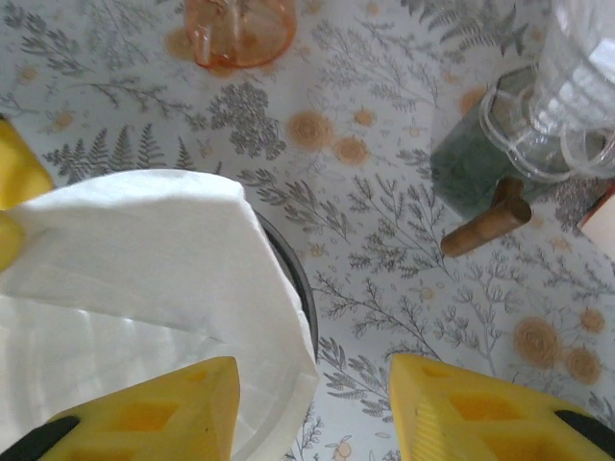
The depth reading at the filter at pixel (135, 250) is 13.8 cm.
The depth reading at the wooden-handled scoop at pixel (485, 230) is 25.0 cm.
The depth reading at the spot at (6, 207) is 14.2 cm.
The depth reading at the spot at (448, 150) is 31.7 cm.
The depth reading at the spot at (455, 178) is 31.3 cm.
